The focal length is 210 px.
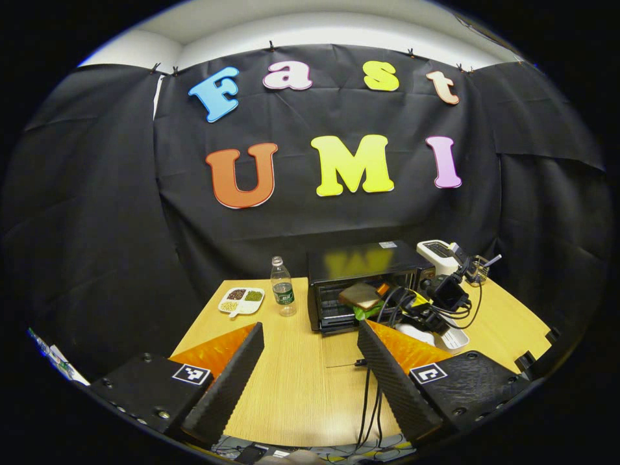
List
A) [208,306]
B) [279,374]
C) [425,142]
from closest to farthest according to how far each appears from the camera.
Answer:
1. [279,374]
2. [208,306]
3. [425,142]

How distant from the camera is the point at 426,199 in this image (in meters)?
0.82

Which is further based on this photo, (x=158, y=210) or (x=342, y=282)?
(x=158, y=210)

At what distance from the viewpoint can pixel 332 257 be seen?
1.902ft

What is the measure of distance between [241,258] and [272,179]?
40.8 cm

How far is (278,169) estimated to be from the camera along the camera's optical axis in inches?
31.80

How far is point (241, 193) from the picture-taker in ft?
2.67

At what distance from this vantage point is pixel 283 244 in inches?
34.31

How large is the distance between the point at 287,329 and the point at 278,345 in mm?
71

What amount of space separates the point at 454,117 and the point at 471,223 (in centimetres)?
63.0

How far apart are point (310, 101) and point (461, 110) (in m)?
0.79

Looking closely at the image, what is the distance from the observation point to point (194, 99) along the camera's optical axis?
2.151 feet

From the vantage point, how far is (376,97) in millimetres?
730

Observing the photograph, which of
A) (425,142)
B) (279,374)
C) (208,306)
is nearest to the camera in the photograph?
(279,374)

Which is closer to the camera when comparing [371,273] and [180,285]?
[371,273]

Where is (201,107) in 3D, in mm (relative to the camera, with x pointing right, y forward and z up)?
(-495, 680, 650)

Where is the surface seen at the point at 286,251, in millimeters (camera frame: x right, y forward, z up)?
(-100, 879, -93)

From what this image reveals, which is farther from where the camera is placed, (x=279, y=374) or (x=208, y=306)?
(x=208, y=306)

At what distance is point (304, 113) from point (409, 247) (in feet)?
2.38

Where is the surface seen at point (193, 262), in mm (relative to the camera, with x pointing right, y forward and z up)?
(-557, 866, -156)

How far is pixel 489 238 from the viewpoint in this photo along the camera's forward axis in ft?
2.75

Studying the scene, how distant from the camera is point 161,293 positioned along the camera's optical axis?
0.69 metres

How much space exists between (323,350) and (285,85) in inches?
44.05
